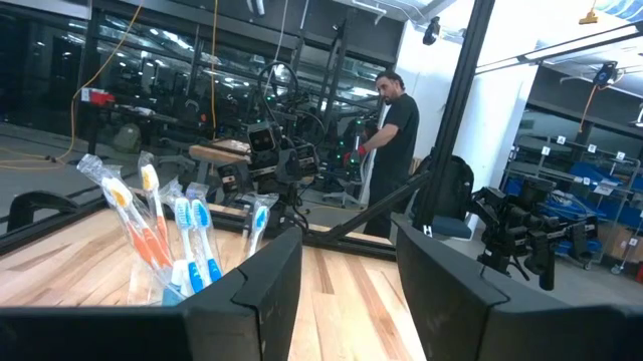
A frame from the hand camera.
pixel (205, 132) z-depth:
4.34 m
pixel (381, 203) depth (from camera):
0.78 m
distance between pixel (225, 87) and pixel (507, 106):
3.62 m
